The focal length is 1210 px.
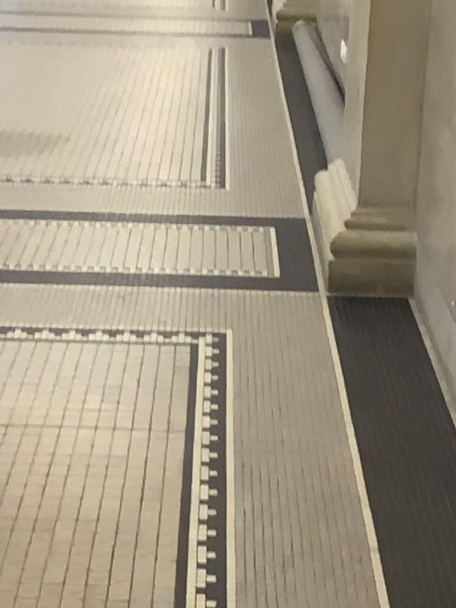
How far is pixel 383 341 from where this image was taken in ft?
11.7

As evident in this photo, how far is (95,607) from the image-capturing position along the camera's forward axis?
239 cm

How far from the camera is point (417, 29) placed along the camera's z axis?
362cm

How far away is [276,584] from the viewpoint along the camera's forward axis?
8.16 ft

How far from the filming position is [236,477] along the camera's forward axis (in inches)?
112

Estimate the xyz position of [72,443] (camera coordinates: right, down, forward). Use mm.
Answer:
(-372, 330, 2936)

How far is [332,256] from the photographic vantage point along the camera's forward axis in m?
4.09

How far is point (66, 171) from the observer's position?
4826mm

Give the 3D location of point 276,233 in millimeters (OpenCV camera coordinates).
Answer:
(170, -247, 4253)

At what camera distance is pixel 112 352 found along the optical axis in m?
3.40

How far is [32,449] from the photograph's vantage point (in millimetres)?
2908
